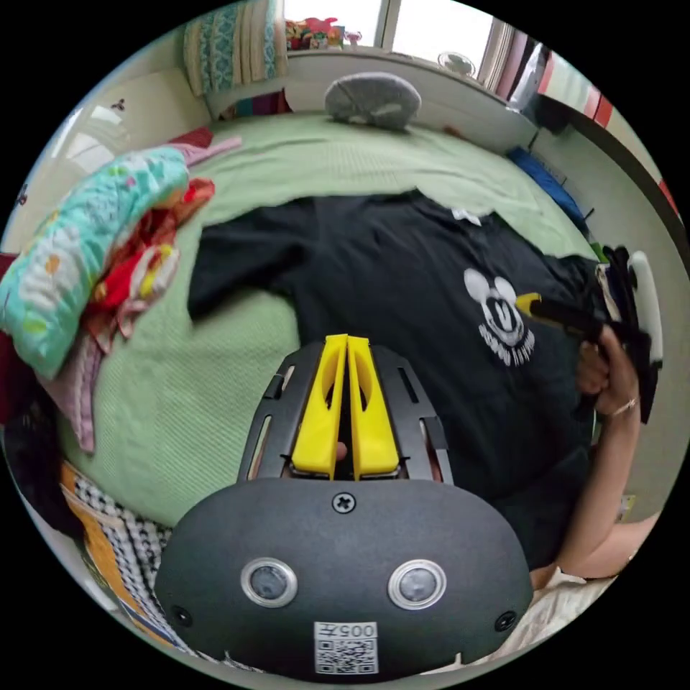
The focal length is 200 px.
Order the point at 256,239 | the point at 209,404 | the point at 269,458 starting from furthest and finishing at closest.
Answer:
1. the point at 256,239
2. the point at 209,404
3. the point at 269,458

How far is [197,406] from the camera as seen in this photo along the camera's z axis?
0.202 metres

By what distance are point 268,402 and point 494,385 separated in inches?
11.31

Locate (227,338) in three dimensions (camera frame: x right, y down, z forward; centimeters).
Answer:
(-14.5, -1.5, 21.9)

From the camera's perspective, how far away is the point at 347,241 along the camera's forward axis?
26.6 centimetres

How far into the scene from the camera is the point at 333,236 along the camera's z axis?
0.266 metres

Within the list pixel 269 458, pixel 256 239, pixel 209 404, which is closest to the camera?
pixel 269 458

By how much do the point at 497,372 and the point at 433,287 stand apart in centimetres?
15.2

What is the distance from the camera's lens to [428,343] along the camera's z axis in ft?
0.790

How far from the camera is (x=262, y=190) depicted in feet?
1.074

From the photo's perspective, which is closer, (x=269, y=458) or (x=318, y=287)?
(x=269, y=458)

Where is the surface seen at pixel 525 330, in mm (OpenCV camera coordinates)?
(306, -34, 270)

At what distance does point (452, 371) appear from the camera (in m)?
0.237

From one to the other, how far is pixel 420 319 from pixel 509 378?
16.8 cm

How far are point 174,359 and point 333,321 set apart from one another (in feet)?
0.718

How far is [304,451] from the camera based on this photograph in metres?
0.066

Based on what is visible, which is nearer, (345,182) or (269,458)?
(269,458)

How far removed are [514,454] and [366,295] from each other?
313 mm

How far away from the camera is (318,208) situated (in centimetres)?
28.5

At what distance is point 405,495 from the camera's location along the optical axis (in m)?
0.048

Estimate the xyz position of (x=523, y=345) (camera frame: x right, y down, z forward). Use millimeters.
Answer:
(290, -9, 262)

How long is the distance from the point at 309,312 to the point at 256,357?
0.262 feet

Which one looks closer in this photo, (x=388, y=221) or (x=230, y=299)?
(x=230, y=299)
